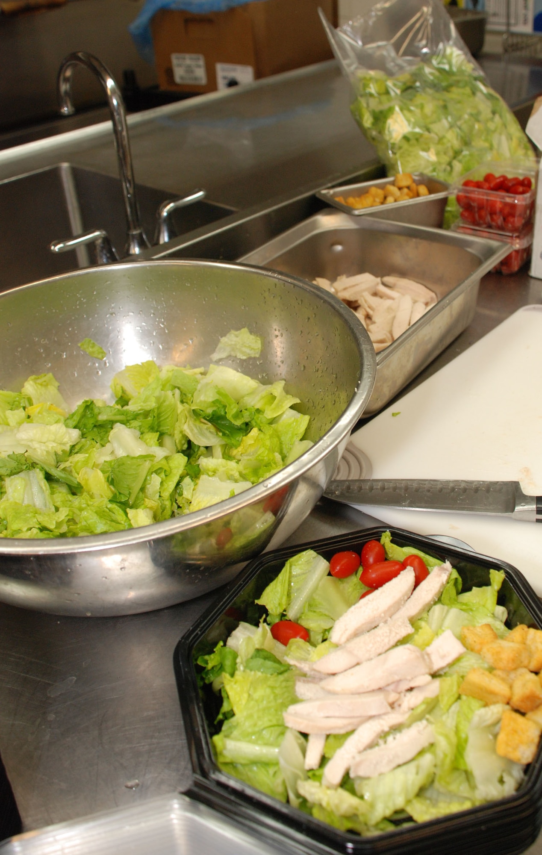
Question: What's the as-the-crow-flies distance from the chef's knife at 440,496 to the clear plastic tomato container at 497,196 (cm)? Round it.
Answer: approximately 61cm

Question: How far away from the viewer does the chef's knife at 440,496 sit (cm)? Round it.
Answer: approximately 120cm

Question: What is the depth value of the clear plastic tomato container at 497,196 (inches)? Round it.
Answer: approximately 63in

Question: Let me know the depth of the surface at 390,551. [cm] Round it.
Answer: approximately 109cm

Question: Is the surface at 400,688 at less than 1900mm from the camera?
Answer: yes

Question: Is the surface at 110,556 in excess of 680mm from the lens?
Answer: yes

